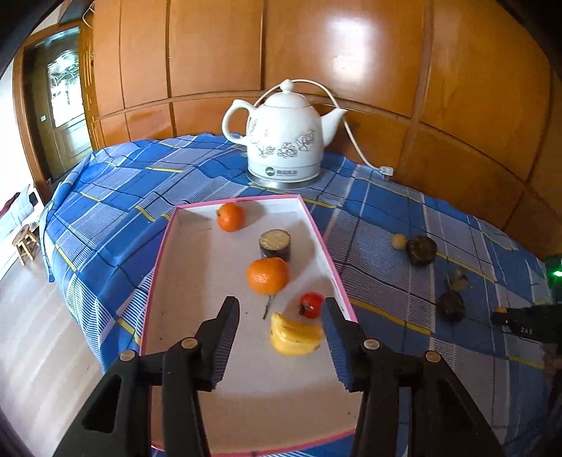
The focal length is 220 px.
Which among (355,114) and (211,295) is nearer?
(211,295)

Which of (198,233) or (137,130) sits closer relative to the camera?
(198,233)

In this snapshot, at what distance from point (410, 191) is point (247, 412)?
50.3cm

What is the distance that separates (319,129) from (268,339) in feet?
1.10

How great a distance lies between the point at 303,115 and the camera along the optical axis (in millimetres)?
312

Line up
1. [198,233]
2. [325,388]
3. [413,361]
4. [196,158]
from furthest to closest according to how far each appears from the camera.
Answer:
[196,158] > [198,233] > [325,388] > [413,361]

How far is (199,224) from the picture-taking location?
11.71 inches

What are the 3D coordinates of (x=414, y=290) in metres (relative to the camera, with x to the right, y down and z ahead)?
(0.172, 0.057, 0.233)

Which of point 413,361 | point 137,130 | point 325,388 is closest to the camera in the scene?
point 413,361

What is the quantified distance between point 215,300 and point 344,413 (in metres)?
0.17

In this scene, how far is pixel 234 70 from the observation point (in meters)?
0.44

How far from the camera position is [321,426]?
12.7 cm

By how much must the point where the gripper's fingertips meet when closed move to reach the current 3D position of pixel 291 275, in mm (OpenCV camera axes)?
(13, -1, 109)

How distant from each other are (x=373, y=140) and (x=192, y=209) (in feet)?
1.39

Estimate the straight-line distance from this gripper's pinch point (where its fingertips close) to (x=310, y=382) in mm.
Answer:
90

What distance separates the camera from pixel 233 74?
0.45m

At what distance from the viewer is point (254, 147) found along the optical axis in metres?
0.35

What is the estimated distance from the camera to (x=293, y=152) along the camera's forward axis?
0.34 metres

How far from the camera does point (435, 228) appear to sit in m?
0.33

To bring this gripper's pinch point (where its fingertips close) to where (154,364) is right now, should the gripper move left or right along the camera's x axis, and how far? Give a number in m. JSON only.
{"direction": "left", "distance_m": 0.049}

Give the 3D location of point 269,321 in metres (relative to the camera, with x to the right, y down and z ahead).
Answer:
(-0.010, 0.073, 0.199)

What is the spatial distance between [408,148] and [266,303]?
46.7cm

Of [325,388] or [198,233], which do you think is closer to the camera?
[325,388]

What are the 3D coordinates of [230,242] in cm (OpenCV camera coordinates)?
(-6.4, -0.4, 27.5)

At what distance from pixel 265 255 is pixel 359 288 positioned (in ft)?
0.37

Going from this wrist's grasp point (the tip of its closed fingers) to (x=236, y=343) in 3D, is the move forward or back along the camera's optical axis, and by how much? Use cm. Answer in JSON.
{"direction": "forward", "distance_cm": 4.9}

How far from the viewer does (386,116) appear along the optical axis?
38.5 cm
